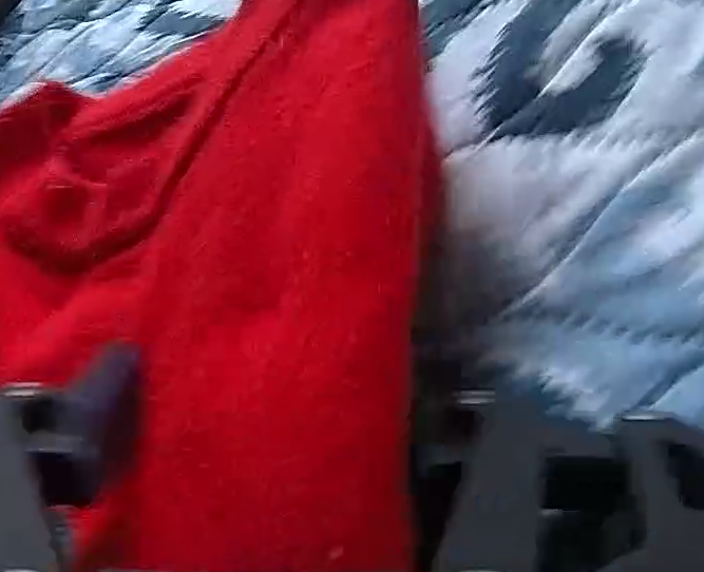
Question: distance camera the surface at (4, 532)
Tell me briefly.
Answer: It's roughly 2.5 in from the lens.

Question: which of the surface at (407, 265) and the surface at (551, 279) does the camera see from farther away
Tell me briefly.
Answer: The surface at (551, 279) is more distant.

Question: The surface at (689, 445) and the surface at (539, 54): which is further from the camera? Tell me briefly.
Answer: The surface at (539, 54) is further away.

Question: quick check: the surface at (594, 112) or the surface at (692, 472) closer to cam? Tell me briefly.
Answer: Going with the surface at (692, 472).

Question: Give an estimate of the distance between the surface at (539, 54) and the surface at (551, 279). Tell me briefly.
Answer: The distance is about 2.4 in.

